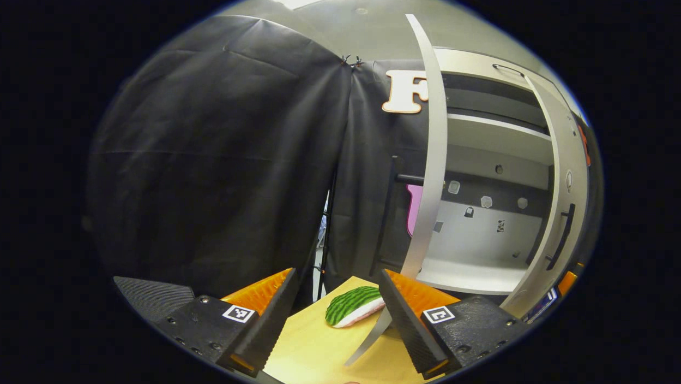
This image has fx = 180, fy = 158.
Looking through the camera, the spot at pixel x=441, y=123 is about 11 centimetres away.
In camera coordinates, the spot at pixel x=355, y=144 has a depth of 75 centimetres.
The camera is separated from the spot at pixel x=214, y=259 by 36 centimetres.
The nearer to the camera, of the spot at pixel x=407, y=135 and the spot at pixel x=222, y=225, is the spot at pixel x=222, y=225.
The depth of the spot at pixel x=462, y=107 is 47 centimetres.
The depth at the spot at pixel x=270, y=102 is 45 centimetres.
